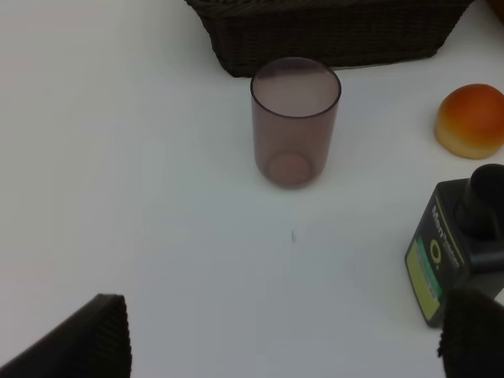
Using the camera's axis convention (x right, y up, z backward), give the vector in cm that goes from the gripper's fingertips to the black pump bottle. 10.5, -0.6, -15.8
Describe the translucent pinkish cup's position with the gripper's fingertips as the reference point: three values x, y, z in cm, camera axes x right, y up, z backward. 1.4, 7.5, -22.9
